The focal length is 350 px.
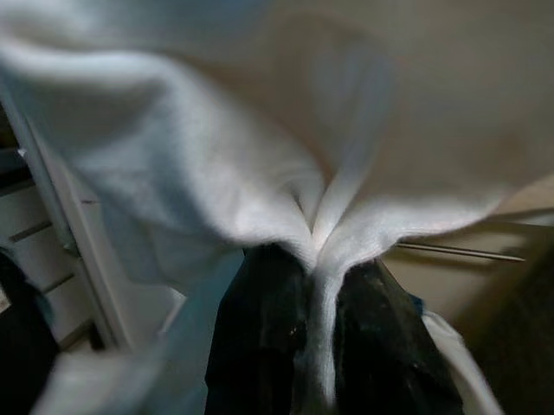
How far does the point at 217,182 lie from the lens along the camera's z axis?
65mm

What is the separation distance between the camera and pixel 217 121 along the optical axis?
0.065 meters

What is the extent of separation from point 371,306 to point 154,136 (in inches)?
1.90

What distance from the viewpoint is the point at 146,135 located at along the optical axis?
0.203 feet

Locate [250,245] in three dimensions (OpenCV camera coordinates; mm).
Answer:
(-5, 8, 67)

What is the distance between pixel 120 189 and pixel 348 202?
45 millimetres

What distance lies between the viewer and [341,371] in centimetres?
6.2

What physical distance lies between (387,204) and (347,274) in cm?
1.8

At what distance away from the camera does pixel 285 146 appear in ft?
0.246

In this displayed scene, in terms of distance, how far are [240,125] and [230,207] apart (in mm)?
17

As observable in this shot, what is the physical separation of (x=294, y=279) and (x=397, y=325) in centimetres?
1.9

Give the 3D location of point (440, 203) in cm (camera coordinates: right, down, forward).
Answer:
(3.5, 0.0, 7.4)

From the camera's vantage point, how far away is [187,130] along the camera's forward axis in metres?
0.061

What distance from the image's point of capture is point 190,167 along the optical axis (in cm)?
6.2

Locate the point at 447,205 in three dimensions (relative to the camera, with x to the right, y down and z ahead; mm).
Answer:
(36, 1, 74)

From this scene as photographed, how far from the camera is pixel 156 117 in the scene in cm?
6.0

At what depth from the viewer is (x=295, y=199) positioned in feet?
0.239
